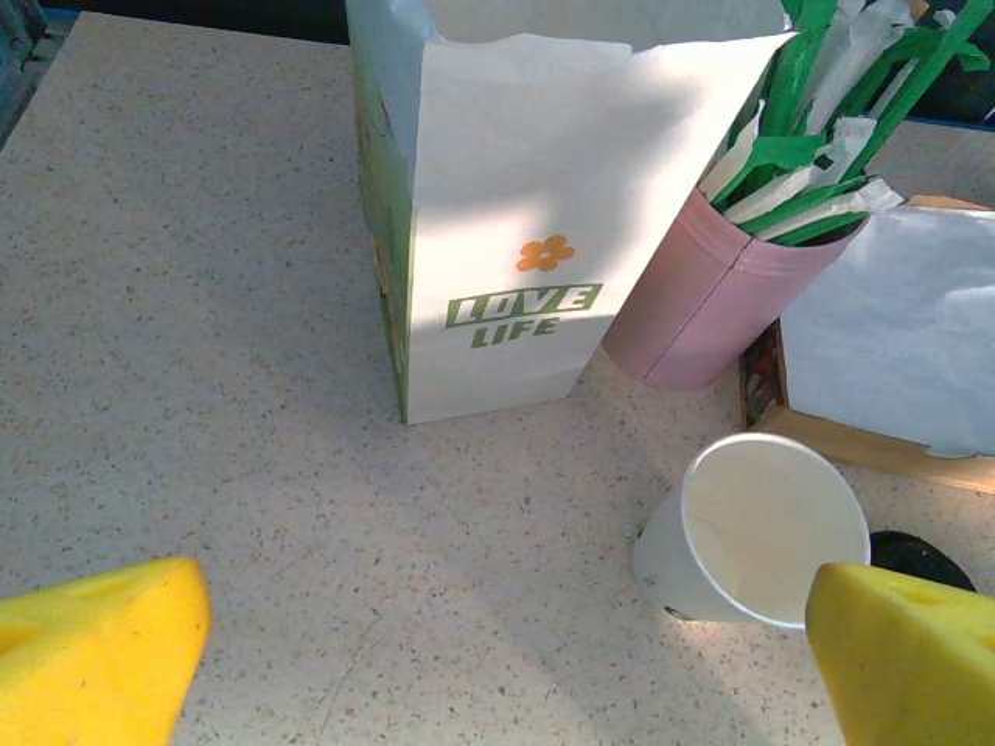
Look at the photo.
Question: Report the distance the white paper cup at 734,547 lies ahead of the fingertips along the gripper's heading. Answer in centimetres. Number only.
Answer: 21.7

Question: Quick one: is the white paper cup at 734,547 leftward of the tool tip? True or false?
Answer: false

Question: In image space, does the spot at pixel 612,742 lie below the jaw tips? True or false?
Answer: true

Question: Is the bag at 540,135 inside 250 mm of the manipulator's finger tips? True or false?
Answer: true

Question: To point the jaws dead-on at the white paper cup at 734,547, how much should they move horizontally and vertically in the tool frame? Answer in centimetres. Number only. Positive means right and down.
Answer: 14.1, 19.3

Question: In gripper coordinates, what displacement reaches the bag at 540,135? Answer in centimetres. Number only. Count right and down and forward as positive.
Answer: 1.0, -5.3, 13.4

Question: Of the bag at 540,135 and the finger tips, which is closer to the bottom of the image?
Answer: the finger tips

